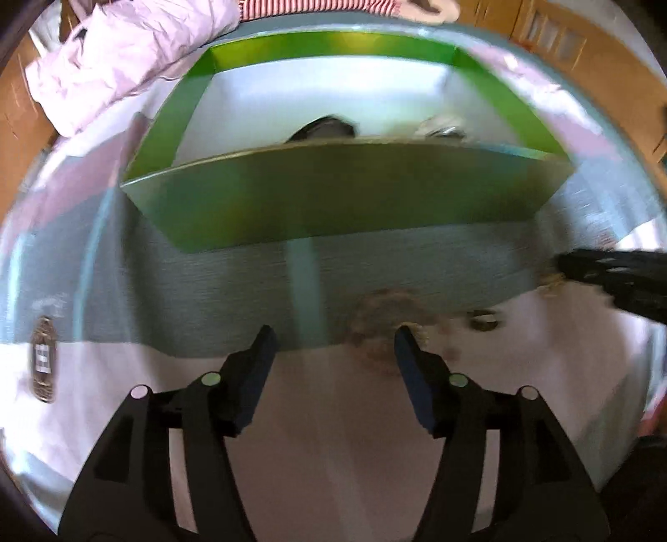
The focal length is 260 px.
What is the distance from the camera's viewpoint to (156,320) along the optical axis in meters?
0.13

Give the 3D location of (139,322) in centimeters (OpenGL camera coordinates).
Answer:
(-11.1, -3.3, -11.3)

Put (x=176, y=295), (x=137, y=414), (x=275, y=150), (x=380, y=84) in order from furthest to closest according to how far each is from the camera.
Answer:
(x=380, y=84), (x=176, y=295), (x=275, y=150), (x=137, y=414)

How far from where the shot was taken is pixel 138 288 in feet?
0.42

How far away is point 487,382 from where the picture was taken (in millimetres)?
118

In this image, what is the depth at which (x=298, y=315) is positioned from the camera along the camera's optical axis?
0.442 feet

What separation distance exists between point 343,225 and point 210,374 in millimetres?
105

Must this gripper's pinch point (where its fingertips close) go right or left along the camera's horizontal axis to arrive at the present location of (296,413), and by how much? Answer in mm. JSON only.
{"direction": "left", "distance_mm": 18}

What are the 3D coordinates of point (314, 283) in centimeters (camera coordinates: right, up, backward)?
(-1.1, -1.0, -14.2)

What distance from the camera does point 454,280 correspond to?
0.474 ft

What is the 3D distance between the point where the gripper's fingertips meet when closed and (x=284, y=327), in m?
0.03

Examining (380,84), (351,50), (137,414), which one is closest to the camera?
(137,414)

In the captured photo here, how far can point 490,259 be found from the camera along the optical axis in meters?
0.15

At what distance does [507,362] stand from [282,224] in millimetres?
158

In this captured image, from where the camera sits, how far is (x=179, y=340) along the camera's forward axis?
125 mm

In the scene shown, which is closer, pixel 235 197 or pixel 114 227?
pixel 235 197

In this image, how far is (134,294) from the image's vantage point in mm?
122

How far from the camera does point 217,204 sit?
112 millimetres

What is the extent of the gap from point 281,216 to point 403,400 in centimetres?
11.5

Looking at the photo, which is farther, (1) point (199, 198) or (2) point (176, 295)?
(2) point (176, 295)

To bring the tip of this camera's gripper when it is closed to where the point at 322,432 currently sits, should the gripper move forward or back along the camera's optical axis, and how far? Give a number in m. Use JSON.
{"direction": "back", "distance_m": 0.022}

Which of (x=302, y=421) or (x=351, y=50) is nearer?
(x=302, y=421)

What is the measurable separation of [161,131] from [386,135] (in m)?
0.18

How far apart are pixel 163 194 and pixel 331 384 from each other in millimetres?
123

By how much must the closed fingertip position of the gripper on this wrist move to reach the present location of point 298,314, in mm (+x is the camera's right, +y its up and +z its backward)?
(-19, 8, -4)

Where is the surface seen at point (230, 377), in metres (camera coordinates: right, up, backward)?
(-0.036, -0.039, -0.078)

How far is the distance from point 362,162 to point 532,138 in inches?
6.55
